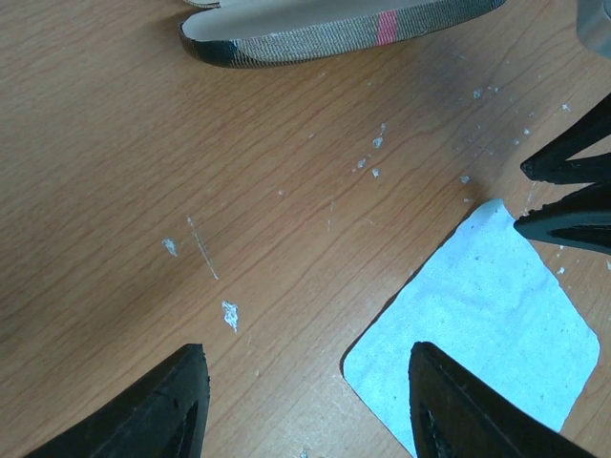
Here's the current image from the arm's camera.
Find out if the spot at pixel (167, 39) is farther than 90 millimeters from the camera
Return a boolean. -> True
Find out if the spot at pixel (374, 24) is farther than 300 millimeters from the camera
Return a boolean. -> False
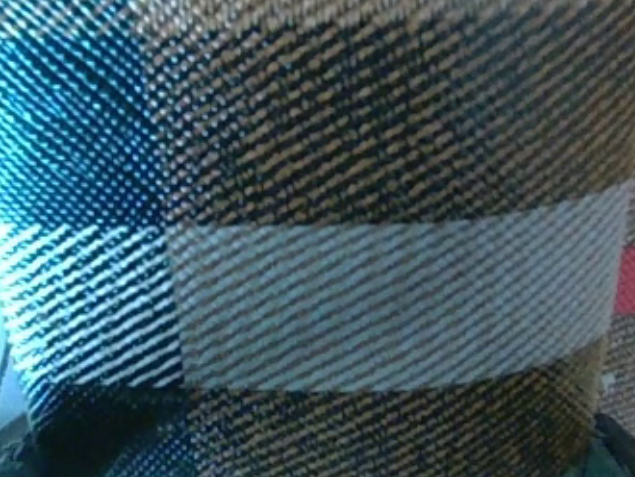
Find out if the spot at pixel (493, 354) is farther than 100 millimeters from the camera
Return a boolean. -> False
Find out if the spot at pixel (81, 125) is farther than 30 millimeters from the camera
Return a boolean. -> True
